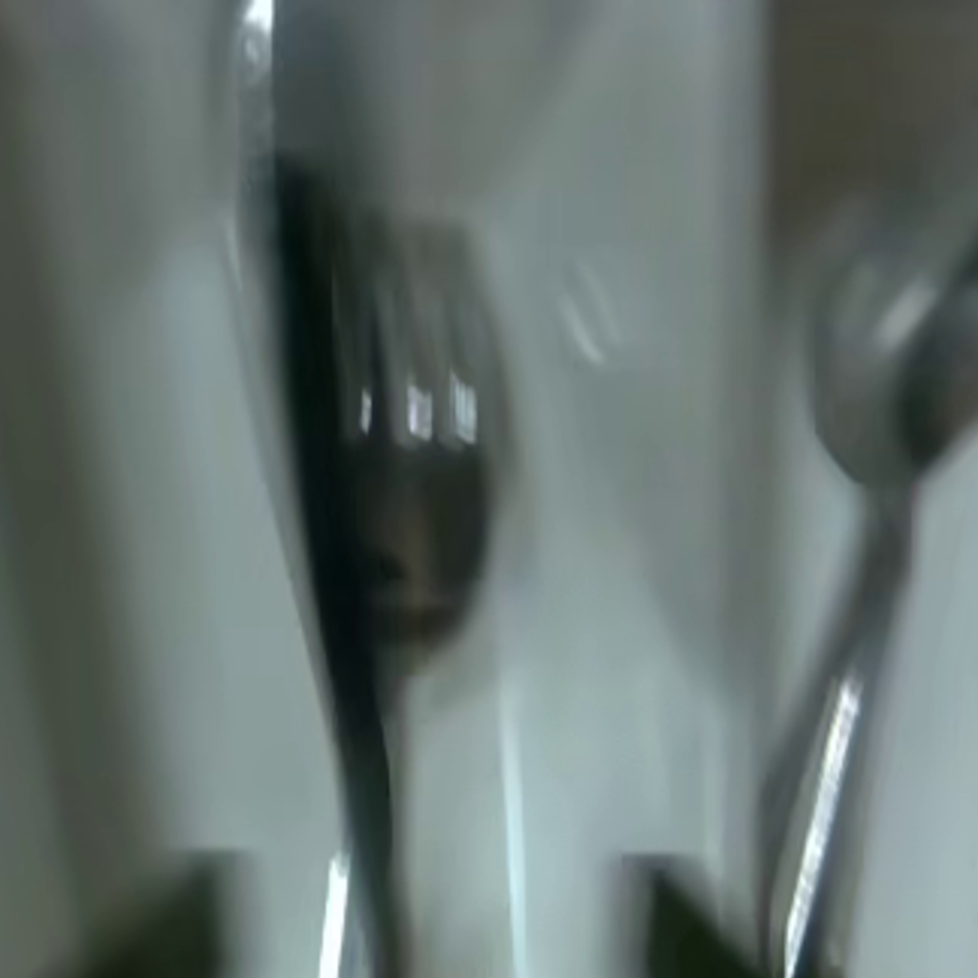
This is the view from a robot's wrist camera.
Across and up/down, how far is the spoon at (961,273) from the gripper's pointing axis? 8.3 cm to the right; 4.6 cm up
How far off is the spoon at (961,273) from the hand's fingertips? 12.6 cm
